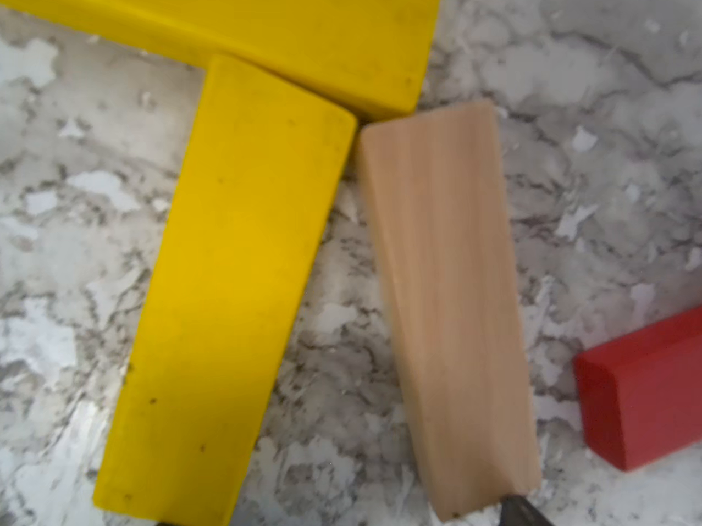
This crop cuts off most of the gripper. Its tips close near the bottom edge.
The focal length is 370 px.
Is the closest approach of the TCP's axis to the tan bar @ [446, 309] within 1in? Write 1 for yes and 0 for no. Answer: 0
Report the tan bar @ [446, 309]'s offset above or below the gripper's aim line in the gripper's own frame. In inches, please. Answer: up: 2.0
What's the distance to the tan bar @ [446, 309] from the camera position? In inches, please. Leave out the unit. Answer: 3.3
